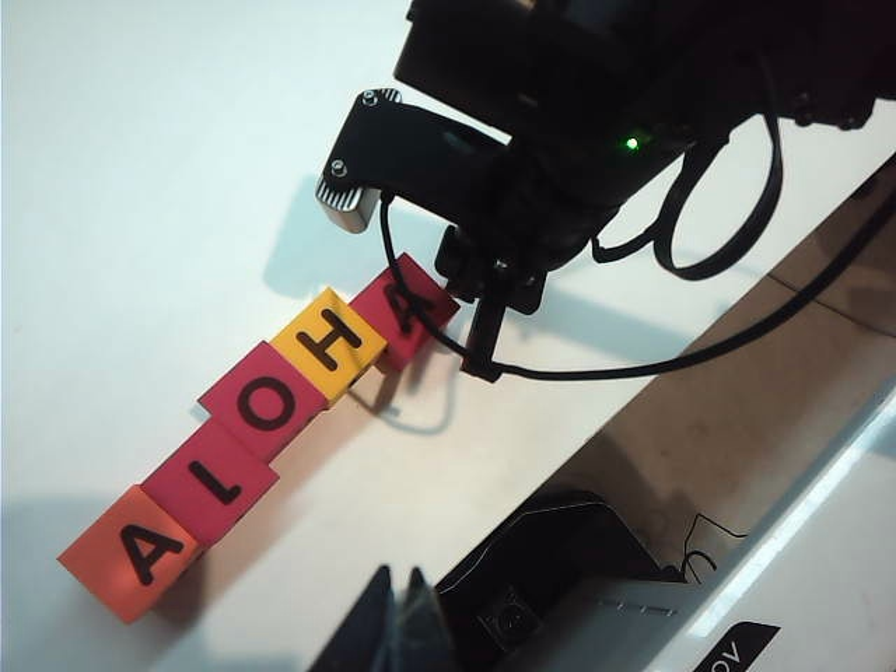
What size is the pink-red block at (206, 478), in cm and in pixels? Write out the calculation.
Physical size ~ 5.1 cm
Opposite edges: (177, 451), (244, 514)
Size in pixels = sqrt((244 - 177)**2 + (514 - 451)**2) = 92 px
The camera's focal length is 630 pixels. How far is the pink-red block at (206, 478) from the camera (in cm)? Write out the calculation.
Distance = focal length * physical size / size in pixels = 630 * 5.1 / 92 = 34.9 cm
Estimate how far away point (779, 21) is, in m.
0.17
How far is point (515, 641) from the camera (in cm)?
109.5
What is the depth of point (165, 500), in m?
0.35
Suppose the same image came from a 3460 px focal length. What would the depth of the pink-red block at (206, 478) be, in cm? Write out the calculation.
Distance = focal length * physical size / size in pixels = 3460 * 5.1 / 92 = 191.8 cm
